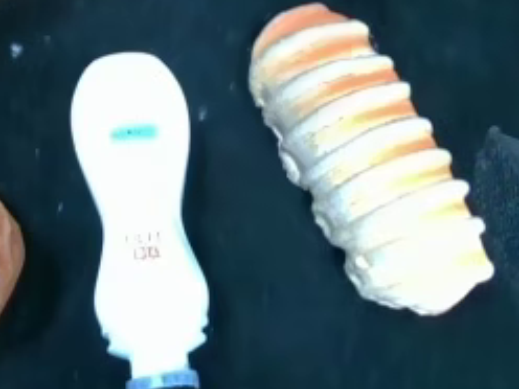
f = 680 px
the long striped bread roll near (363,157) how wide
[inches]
2.2in
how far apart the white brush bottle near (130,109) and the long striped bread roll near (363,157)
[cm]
9.6cm
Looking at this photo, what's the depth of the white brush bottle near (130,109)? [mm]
272mm
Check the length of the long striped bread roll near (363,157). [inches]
5.7in
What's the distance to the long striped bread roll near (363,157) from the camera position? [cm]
27.4cm
